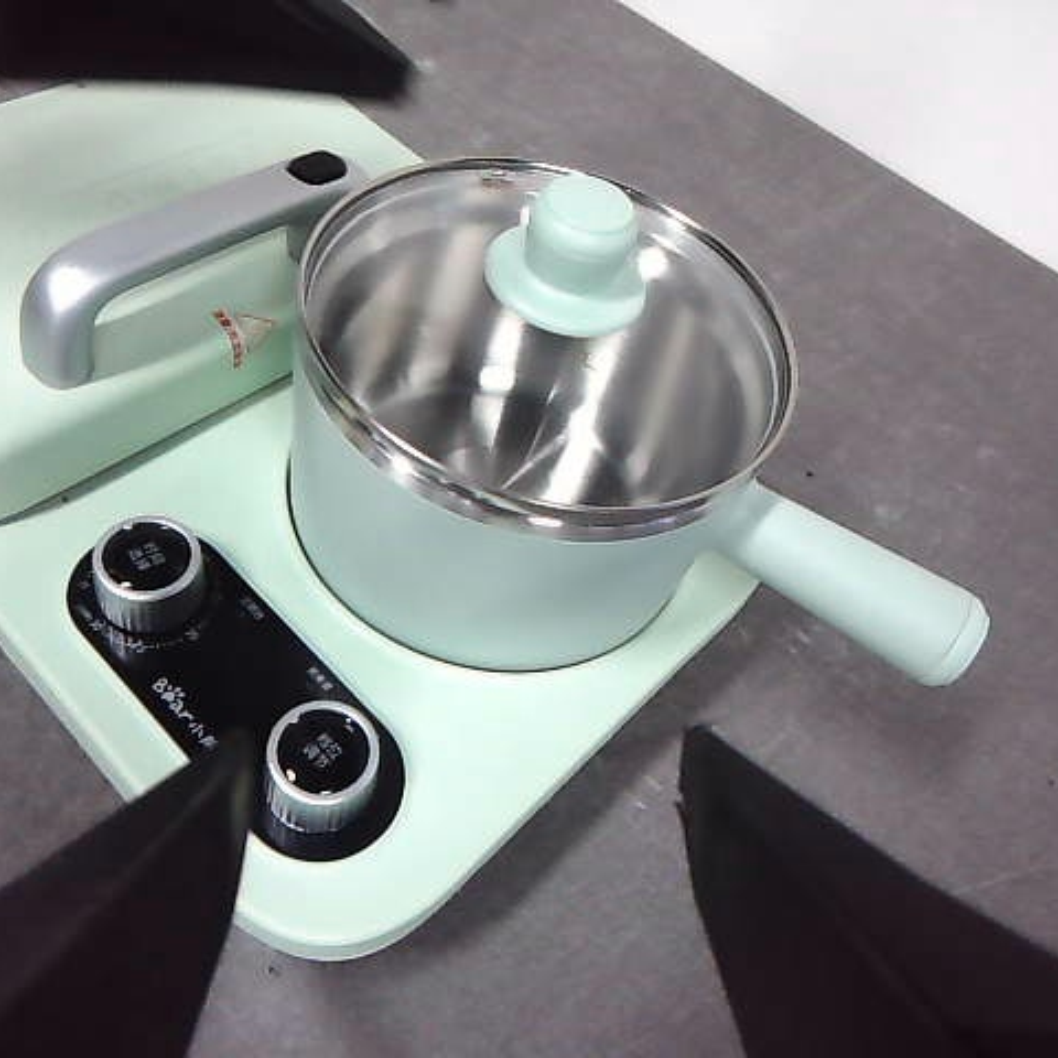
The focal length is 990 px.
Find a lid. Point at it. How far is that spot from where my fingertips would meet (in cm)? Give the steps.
Where the fingertips would meet: at (472, 764), depth ≈ 12.3 cm
Lid: at (587, 298), depth ≈ 28.4 cm
Forward = object depth − fingertip depth = 28.4 − 12.3 = 16.1 cm
Right of the fingertips ≈ 3.4 cm
Down from the fingertips ≈ -9.5 cm
Distance = √(forward² + right² + down²) = √(16.1² + 3.4² + (-9.5)²) = 19.0 cm
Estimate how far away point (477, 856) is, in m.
0.30
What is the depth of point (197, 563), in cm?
31.6
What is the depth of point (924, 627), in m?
0.30
